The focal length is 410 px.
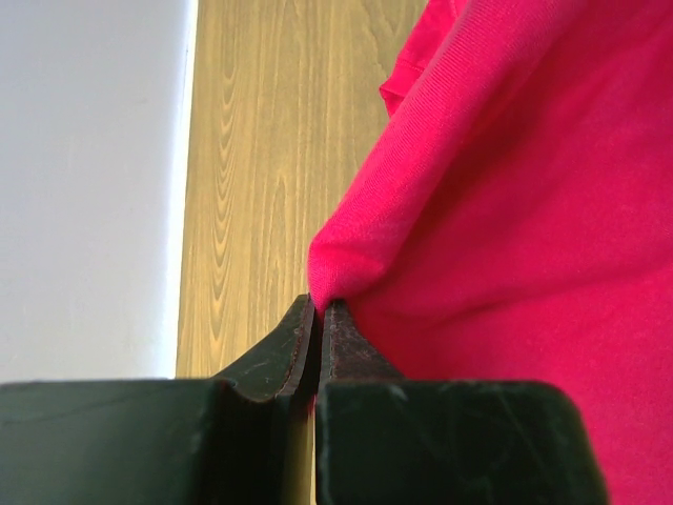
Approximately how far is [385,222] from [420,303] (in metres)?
0.05

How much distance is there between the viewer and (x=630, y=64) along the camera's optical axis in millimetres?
162

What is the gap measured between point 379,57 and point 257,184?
0.458ft

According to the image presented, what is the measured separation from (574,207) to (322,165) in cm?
17.8

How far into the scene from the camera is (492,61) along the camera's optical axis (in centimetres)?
11.6

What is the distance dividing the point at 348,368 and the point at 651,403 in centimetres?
13.8

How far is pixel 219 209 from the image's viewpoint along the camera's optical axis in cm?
37.6

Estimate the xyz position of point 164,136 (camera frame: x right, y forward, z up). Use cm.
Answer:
(-17.8, 41.6, 12.4)

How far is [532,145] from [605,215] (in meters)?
0.04

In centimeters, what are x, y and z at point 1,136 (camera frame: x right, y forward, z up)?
(-26.2, 31.6, 9.5)

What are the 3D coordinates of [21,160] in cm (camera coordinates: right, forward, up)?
(-25.4, 32.6, 7.8)

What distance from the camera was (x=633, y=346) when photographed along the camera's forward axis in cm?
15.8

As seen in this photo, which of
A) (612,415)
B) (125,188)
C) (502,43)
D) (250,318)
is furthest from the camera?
(125,188)

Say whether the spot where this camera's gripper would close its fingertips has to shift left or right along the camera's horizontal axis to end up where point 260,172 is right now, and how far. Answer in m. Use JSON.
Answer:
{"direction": "left", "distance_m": 0.060}

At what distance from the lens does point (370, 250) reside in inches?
5.06

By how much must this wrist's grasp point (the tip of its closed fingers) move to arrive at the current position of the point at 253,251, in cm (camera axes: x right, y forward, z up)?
(-6.5, 19.4, 2.2)

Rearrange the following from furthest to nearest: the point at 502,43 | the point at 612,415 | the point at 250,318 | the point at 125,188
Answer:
1. the point at 125,188
2. the point at 250,318
3. the point at 612,415
4. the point at 502,43

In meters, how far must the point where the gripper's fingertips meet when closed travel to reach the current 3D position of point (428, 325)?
0.05

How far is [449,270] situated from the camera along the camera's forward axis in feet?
0.55

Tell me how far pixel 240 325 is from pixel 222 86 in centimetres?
22.2

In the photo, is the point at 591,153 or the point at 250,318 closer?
the point at 591,153

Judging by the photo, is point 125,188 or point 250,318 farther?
point 125,188

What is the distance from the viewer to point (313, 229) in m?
0.30

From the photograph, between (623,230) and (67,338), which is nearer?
(623,230)

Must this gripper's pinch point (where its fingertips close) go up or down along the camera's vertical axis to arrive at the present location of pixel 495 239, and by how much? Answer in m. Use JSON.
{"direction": "up", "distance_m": 0.024}

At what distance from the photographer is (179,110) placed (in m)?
0.42

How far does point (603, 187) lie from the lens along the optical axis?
16.7 cm
